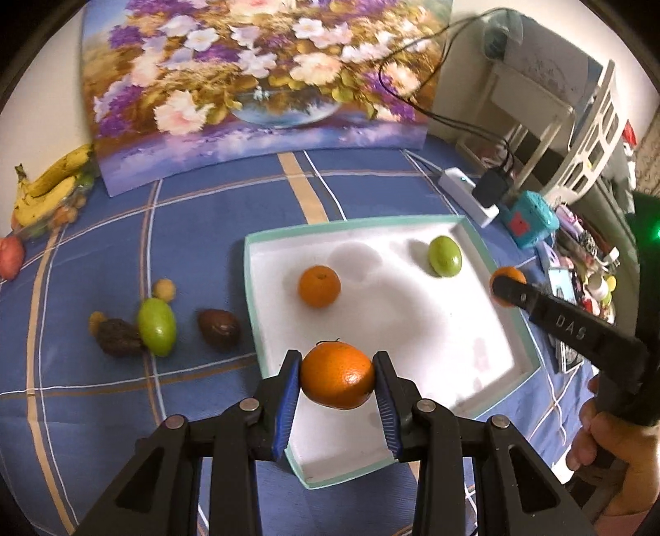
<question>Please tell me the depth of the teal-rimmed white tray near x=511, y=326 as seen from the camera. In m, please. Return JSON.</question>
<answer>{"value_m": 0.261}</answer>
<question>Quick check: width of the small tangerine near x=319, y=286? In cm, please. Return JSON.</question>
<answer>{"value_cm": 3.8}</answer>
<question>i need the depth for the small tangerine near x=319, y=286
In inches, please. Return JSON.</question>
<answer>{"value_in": 8.5}</answer>
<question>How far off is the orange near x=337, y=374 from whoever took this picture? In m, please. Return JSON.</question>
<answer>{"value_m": 0.096}</answer>
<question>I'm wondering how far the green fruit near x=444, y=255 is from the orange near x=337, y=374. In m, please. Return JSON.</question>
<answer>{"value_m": 0.218}</answer>
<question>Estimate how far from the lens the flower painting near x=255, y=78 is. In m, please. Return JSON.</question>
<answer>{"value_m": 0.245}</answer>
